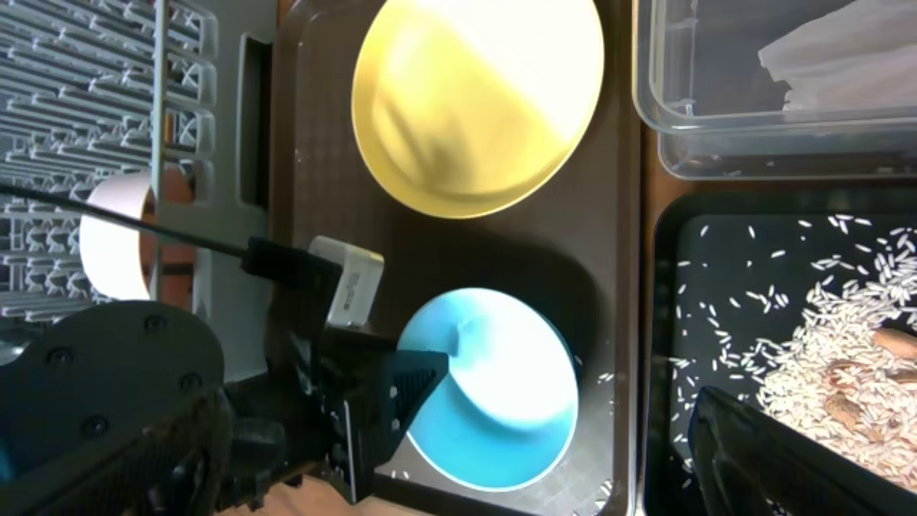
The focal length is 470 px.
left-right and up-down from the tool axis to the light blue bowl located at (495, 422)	Right: 3 cm and down: 16 cm.
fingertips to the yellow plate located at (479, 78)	Right: 2 cm, up: 5 cm and forward: 28 cm.
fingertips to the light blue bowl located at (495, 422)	24 cm.
